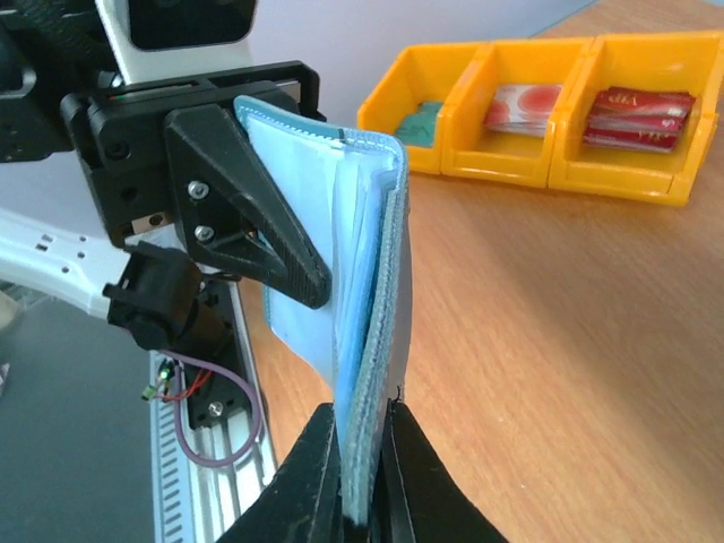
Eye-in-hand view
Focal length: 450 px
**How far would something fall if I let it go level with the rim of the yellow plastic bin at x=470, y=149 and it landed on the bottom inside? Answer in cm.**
approx. 7 cm

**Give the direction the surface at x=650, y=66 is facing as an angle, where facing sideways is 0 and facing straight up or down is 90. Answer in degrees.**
approx. 10 deg

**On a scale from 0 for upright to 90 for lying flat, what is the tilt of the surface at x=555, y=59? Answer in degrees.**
approx. 5 deg

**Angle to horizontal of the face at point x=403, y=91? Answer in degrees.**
approx. 86 deg

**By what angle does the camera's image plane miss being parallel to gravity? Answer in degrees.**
approx. 49 deg

